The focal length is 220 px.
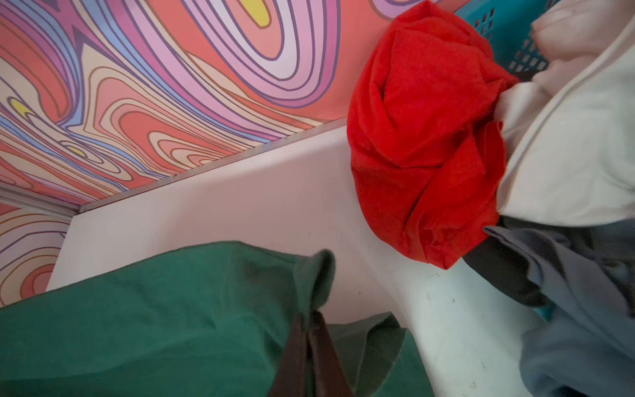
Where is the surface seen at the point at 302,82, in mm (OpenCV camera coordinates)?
(-6, -185, 384)

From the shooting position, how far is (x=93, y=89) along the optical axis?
37.3 centimetres

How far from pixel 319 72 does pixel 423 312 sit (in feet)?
1.182

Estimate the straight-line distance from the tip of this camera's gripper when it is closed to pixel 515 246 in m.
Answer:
0.158

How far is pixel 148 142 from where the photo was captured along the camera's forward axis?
18.76 inches

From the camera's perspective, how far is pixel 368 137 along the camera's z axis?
231 millimetres

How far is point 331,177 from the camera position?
1.258 ft

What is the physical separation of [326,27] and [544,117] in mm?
272

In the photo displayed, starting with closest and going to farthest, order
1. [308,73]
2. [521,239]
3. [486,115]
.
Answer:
[521,239] → [486,115] → [308,73]

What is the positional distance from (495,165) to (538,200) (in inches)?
1.54

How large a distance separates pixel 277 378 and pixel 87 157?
669 mm

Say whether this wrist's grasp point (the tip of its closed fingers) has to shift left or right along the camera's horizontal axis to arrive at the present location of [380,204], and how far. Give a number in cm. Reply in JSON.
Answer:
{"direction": "right", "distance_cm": 8.2}

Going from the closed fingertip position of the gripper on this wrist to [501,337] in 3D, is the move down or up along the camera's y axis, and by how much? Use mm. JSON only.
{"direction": "down", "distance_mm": 87}

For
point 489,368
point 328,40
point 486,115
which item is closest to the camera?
point 486,115

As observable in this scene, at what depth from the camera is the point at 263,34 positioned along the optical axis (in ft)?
1.055

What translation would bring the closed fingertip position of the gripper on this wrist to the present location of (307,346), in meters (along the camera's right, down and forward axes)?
(0.001, -0.003, -0.019)

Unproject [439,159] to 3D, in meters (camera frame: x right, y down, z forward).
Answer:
(0.124, -0.033, 0.207)

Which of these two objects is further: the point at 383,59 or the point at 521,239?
the point at 383,59

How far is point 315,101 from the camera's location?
0.416m

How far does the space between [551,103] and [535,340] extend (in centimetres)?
15.8

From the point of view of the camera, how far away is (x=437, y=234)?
210mm

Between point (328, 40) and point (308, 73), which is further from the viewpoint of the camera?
point (308, 73)

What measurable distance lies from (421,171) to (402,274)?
0.141 meters

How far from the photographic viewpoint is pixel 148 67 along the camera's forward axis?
0.350 meters

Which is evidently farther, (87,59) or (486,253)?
(87,59)

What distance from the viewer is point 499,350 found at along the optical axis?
23.2cm

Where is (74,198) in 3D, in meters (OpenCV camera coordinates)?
(-0.665, 0.004, 0.640)
